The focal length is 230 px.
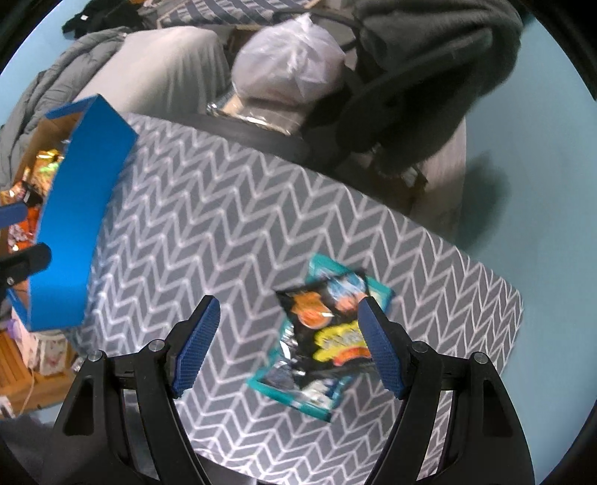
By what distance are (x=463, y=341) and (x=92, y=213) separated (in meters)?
0.515

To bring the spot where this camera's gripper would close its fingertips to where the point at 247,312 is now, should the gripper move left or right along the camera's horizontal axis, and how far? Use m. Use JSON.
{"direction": "left", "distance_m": 0.044}

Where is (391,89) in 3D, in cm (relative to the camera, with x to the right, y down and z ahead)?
(12.0, -18.0, 20.7)

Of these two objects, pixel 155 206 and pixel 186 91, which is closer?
pixel 155 206

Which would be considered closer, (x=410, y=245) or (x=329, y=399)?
(x=329, y=399)

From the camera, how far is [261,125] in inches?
18.07

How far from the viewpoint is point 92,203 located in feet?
0.718

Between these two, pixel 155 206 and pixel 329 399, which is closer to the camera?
pixel 329 399

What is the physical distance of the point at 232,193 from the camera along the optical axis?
24.8cm

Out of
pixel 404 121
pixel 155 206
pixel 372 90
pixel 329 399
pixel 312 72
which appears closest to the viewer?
pixel 329 399

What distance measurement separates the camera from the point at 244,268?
23.5cm

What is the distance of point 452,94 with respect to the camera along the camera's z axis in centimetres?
21.6

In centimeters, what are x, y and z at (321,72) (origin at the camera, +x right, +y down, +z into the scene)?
(7.1, -37.3, 40.3)

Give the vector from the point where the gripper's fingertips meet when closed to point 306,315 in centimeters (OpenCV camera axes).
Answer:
(1.3, 2.7, 6.3)

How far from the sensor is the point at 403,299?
225 millimetres

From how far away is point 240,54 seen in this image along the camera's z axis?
1.305ft

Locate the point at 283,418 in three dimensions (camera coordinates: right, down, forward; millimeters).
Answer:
(-7, 197, 204)

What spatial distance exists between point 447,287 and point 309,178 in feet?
0.686

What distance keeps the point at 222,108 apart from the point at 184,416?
60.3 centimetres

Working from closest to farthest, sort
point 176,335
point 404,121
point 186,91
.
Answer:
point 176,335 → point 404,121 → point 186,91

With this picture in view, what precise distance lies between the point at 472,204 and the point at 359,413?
0.562m

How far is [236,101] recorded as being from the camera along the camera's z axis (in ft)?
1.564

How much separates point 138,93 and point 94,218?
74.4 cm

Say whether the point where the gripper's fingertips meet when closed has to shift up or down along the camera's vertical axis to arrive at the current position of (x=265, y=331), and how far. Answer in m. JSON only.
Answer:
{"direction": "down", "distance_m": 0.054}

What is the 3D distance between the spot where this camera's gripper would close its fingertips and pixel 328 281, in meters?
0.086

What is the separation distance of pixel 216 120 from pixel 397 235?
0.328 m

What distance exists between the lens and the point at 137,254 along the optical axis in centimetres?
23.9
